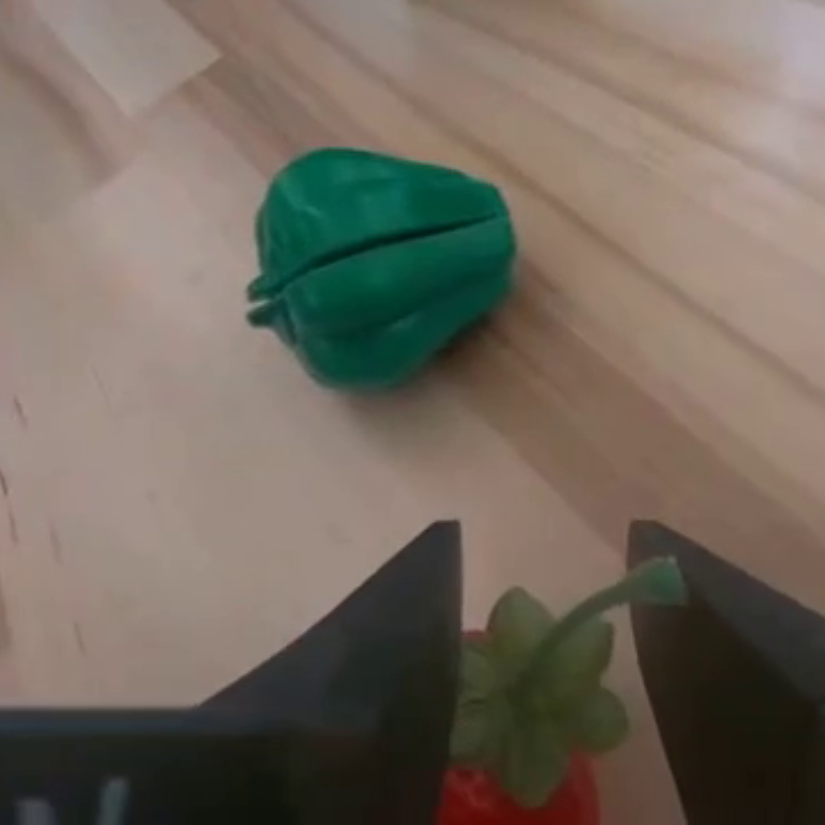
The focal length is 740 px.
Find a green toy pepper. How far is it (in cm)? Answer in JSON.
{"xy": [381, 262], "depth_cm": 14.4}
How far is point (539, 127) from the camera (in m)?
0.207
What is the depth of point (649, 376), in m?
0.156
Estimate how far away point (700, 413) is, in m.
0.148
